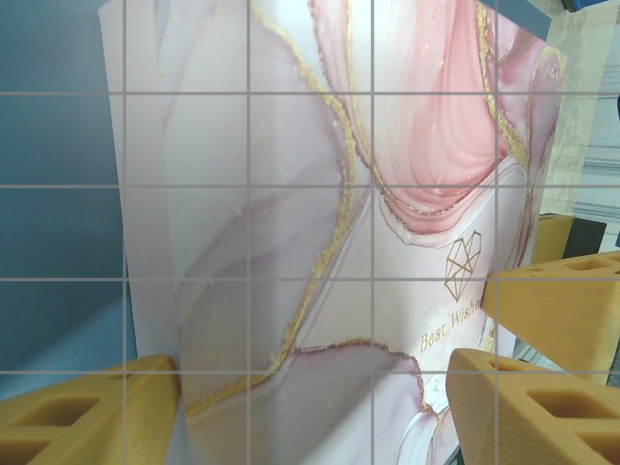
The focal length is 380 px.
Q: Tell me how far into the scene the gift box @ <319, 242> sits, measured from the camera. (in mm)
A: 61 mm, roughly.
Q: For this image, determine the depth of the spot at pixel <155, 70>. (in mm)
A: I'd estimate 72 mm.
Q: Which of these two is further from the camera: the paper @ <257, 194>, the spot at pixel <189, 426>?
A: My answer is the spot at pixel <189, 426>.
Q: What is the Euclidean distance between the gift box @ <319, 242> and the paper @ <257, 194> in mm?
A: Approximately 14 mm.
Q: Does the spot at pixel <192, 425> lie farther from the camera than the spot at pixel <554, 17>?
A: no
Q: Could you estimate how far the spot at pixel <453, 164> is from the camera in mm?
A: 89 mm or so.
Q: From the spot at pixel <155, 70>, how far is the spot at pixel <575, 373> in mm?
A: Around 134 mm, point to point.
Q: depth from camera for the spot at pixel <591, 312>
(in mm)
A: Roughly 105 mm from the viewpoint.
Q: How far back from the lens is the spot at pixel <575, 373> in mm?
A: It's about 108 mm away.
